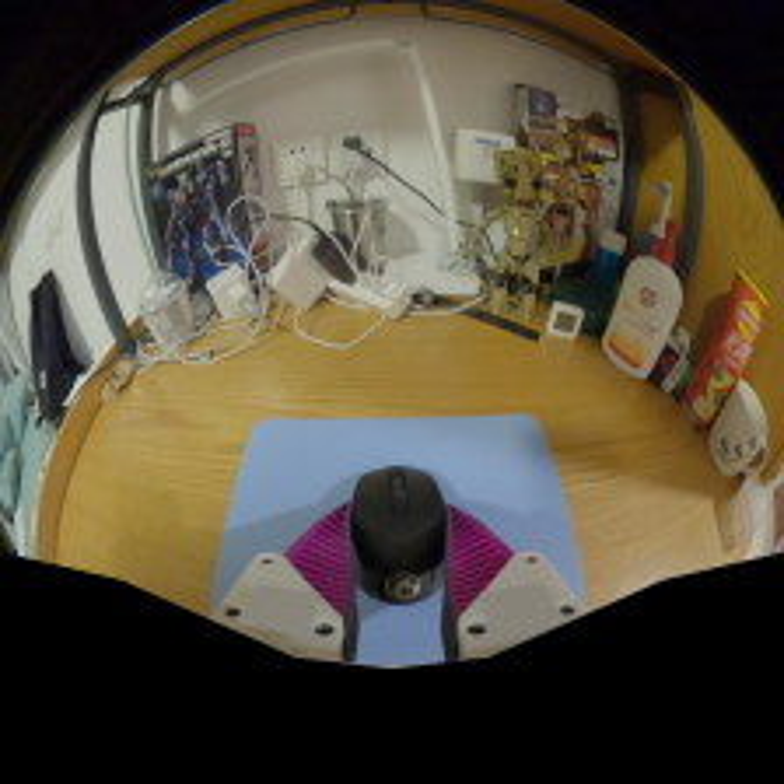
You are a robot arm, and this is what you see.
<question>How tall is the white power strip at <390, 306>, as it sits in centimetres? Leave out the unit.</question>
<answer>3.5</answer>
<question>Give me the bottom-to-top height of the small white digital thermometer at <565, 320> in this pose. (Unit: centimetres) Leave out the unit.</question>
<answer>4.1</answer>
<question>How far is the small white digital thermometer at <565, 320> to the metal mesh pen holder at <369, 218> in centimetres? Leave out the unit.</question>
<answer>29.0</answer>
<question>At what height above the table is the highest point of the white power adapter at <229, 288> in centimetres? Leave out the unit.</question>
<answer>6.3</answer>
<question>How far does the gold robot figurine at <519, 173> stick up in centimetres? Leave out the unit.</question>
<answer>21.3</answer>
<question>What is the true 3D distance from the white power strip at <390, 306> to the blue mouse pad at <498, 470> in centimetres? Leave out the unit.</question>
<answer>22.5</answer>
